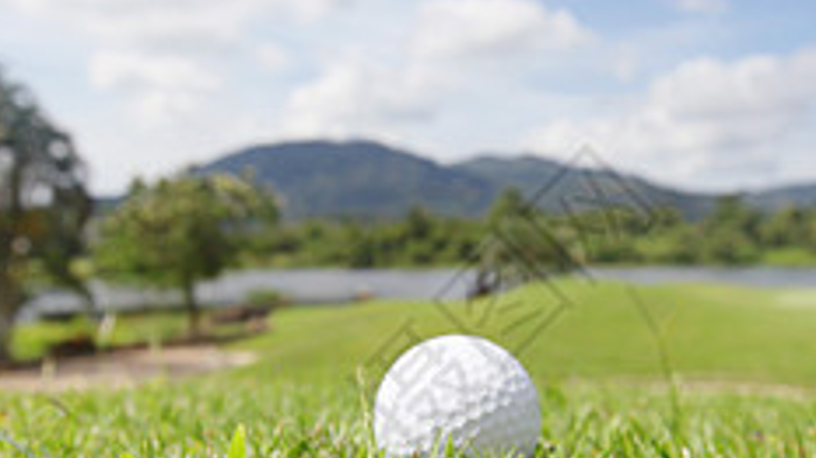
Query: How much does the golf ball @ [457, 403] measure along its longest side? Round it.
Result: 4 centimetres
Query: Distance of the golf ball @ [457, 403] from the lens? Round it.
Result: 22 centimetres
